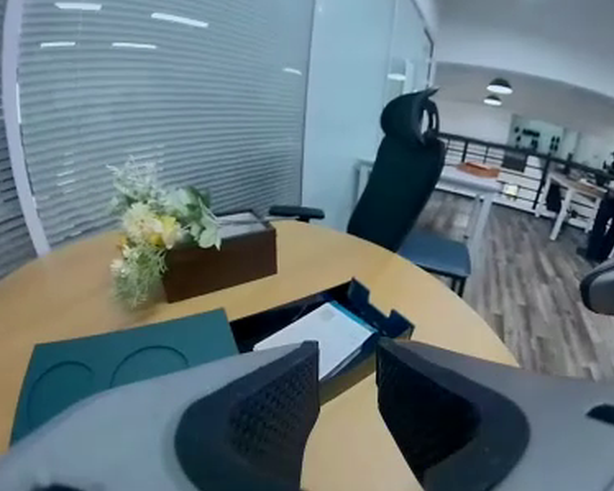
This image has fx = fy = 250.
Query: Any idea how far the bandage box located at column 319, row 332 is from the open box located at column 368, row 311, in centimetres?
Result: approx 9.3 centimetres
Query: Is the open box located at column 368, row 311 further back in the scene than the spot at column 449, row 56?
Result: no
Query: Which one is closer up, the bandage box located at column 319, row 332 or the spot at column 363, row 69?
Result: I'd say the bandage box located at column 319, row 332.
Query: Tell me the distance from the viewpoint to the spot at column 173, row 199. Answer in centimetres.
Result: 37.4 centimetres from the camera.
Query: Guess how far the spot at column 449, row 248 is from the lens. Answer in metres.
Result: It's 1.232 metres away.
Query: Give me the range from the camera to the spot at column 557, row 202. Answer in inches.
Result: 95.8 inches from the camera.
